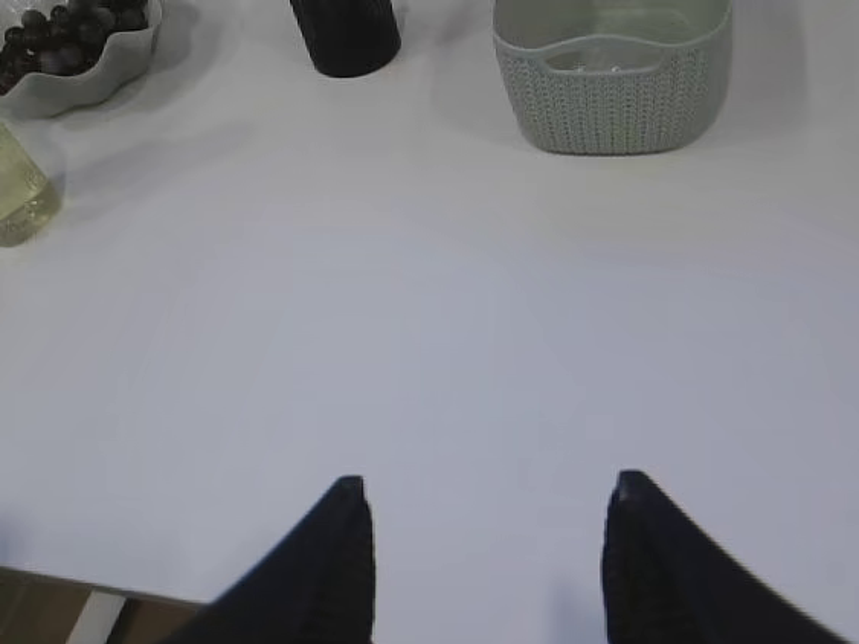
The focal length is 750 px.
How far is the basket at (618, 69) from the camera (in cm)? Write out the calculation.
True span ≈ 14.9 cm
Edge pixels: (502, 77), (728, 77)
Span in the image = 728 - 502 = 226 px
Distance = focal length * true span / span in the image = 750 * 14.9 / 226 = 49.4 cm
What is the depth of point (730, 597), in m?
0.081
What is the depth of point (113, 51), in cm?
62.6
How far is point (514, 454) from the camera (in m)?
0.394
